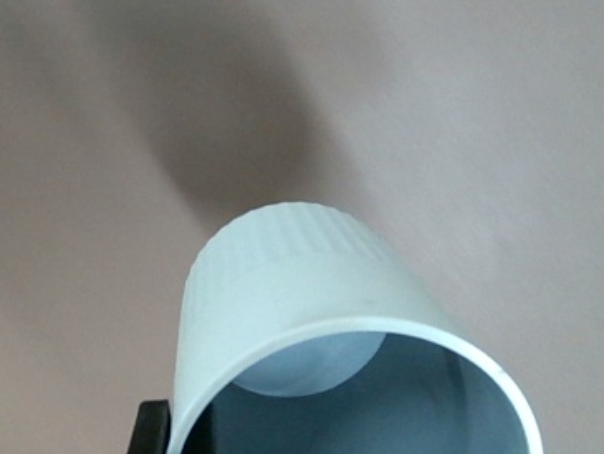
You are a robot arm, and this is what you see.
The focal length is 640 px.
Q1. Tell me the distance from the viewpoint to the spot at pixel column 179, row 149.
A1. 12.8 inches

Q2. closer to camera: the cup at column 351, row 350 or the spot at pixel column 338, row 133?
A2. The cup at column 351, row 350

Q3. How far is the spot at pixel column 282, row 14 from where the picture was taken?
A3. 12.1 inches

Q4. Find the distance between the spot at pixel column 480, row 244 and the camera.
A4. 13.1 inches

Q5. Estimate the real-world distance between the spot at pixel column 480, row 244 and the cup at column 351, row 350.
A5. 5.3 inches

